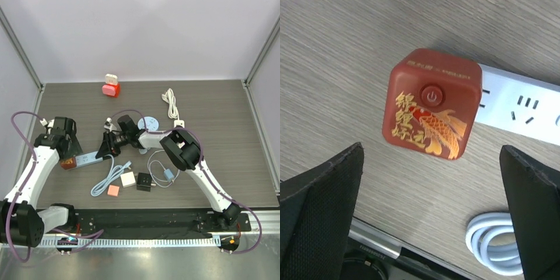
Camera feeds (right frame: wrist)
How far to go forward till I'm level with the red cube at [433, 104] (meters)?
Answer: 0.027
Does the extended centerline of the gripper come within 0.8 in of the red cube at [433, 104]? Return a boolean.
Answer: true
